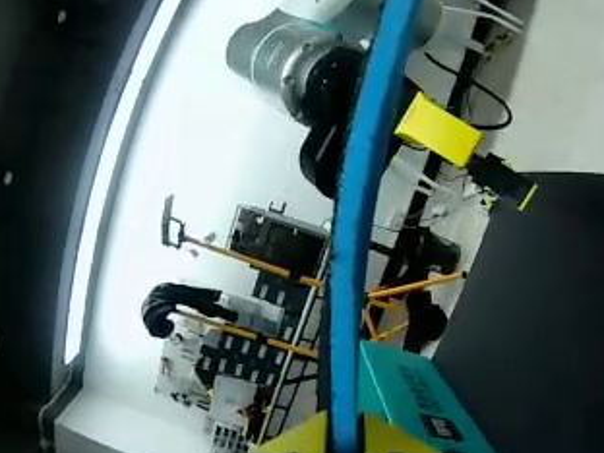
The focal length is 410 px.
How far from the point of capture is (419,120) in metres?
0.200

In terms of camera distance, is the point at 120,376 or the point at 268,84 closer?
the point at 268,84

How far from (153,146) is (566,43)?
9.910 feet

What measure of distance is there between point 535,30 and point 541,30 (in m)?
0.083

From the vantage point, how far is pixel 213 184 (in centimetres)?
316.8

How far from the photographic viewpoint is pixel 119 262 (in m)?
3.322

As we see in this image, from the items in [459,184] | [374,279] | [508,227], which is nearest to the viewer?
[508,227]

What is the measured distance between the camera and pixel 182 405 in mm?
3507

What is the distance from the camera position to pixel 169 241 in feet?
8.233

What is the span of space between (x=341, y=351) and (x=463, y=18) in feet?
12.058

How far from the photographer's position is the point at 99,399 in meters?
3.449

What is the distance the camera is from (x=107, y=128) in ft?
8.979

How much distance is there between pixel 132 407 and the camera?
11.625 ft

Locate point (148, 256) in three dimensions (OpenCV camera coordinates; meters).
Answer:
(-1.310, 0.230, 3.292)

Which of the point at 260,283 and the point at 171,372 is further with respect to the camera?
the point at 171,372

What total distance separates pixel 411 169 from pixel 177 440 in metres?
3.224

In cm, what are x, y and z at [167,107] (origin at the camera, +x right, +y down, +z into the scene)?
(-109.2, -97.5, 308.8)

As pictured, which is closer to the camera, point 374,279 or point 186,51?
point 186,51

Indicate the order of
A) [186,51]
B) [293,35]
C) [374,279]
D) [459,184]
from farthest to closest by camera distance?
[374,279]
[186,51]
[459,184]
[293,35]

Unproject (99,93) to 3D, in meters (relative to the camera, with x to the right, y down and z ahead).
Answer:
(-1.581, -1.059, 2.790)

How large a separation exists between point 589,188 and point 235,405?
327.6 centimetres

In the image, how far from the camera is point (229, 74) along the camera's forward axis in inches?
119.27

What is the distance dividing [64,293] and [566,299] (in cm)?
340.6
